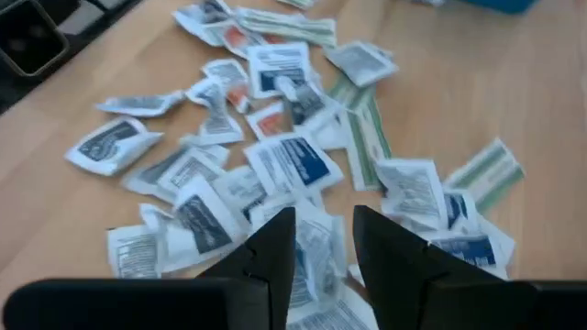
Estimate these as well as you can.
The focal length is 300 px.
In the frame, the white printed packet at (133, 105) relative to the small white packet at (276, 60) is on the left.
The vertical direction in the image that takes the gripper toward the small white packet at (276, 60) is up.
